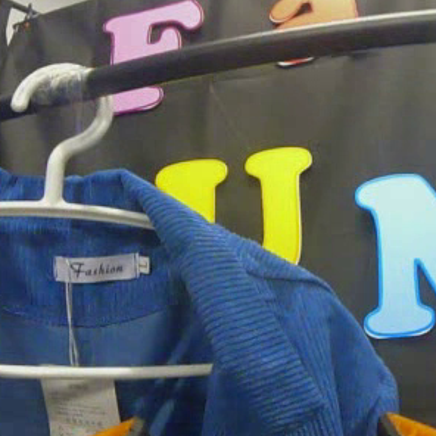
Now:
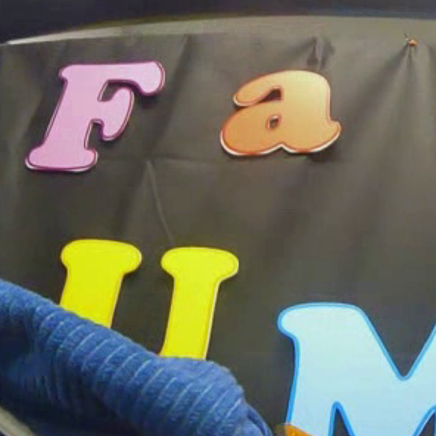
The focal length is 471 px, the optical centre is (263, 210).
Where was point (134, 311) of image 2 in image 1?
[232, 213]
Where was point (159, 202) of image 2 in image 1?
[229, 118]
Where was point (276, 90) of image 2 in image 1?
[305, 4]
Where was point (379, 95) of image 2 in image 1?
out of view
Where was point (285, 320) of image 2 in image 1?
[360, 196]
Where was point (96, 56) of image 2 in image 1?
[132, 6]
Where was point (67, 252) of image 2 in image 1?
[162, 176]
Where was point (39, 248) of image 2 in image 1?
hidden
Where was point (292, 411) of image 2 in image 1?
[381, 272]
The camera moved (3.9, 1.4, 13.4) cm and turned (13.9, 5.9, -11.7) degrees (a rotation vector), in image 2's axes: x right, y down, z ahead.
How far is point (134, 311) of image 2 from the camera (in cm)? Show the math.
Match in image 1: (232, 213)
Lens distortion: too large to triangulate
Depth ≈ 66.2 cm
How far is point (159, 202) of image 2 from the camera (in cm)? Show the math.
Match in image 1: (229, 118)
Lens distortion: too large to triangulate
Depth ≈ 77.9 cm
